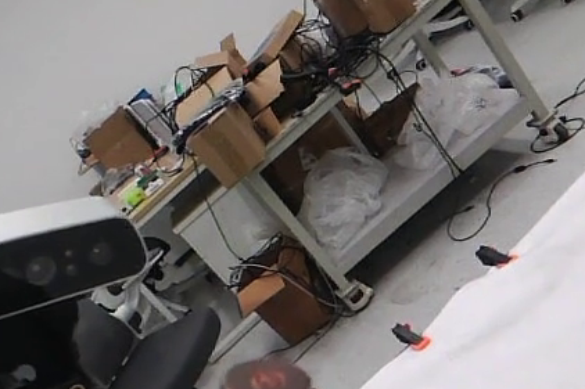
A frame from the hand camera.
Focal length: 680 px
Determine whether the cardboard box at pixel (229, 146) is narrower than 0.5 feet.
No.

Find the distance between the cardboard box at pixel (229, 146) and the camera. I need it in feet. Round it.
Approx. 8 feet.

